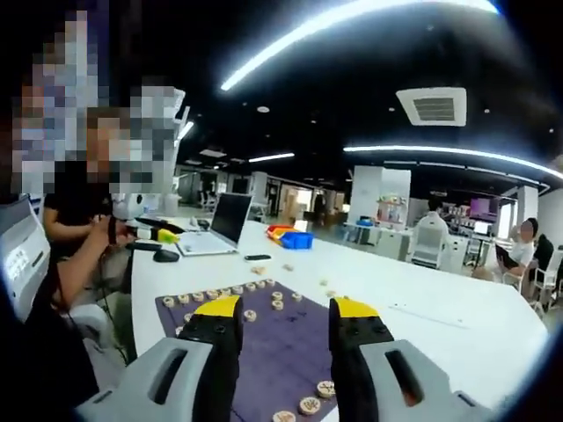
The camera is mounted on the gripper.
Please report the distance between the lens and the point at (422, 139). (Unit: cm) About 263.8 centimeters
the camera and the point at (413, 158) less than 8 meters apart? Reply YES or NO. YES
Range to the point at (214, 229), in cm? About 98.9 centimeters
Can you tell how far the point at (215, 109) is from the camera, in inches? About 122.0 inches
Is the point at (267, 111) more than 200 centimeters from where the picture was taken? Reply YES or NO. YES
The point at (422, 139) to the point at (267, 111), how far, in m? About 3.040 meters
